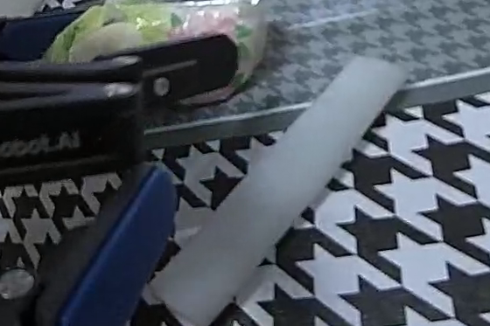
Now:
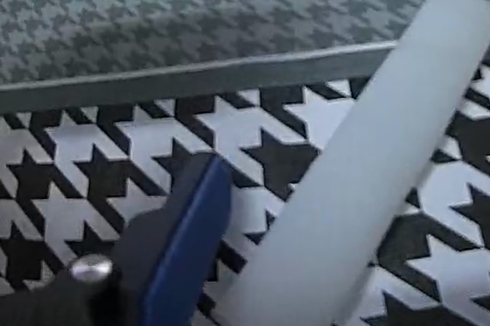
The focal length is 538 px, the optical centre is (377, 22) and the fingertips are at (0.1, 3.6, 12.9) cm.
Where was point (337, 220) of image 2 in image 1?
[245, 233]
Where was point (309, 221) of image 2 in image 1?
[222, 235]
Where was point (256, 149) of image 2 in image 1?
[210, 181]
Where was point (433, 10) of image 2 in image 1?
[345, 77]
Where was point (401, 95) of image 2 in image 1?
[305, 142]
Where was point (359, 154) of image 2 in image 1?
[268, 185]
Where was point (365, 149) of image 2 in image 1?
[273, 182]
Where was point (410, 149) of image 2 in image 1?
[308, 181]
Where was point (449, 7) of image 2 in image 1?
[358, 73]
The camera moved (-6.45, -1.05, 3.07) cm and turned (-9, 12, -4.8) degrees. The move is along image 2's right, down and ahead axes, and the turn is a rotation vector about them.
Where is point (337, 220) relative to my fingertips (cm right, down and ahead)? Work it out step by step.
In image 1: (245, 233)
Lens distortion: large, but it has little effect on this depth
Without the rotation = (245, 233) rotated by (9, -12, 4.8) degrees = (112, 136)
Shift in x = 112 − 337 = -225 px
Pixels from centre = 112 − 377 = -265 px
Depth = (focal length × move right − pixels from centre × move ahead) / shift = (538 × (-6.45) − (-265) × 3.07) / (-225) = (-3470.1 − (-813.55)) / (-225) = -2656.55 / (-225) = 11.8 cm
Right of the camera ≈ -0.9 cm
Down from the camera ≈ 4.6 cm
From the fingertips = (right, down, depth) − fingertips = (-0.9, 4.6, 11.8) − (0.1, 3.6, 12.9) = (-1.0, 1.0, -1.1) cm
Would the fingertips close on that exact spot? yes
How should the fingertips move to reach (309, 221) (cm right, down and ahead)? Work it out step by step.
In image 1: (222, 235)
Lens distortion: large, but it has little effect on this depth
Without the rotation = (222, 235) rotated by (9, -12, 4.8) degrees = (86, 138)
Shift in x = 86 − 309 = -223 px
Pixels from centre = 86 − 377 = -291 px
Depth = (focal length × move right − pixels from centre × move ahead) / shift = (538 × (-6.45) − (-291) × 3.07) / (-223) = (-3470.1 − (-893.37)) / (-223) = -2576.73 / (-223) = 11.6 cm
Right of the camera ≈ -1.5 cm
Down from the camera ≈ 4.6 cm
From the fingertips = (right, down, depth) − fingertips = (-1.5, 4.6, 11.6) − (0.1, 3.6, 12.9) = (-1.6, 1.0, -1.3) cm
Would the fingertips close on that exact spot? yes
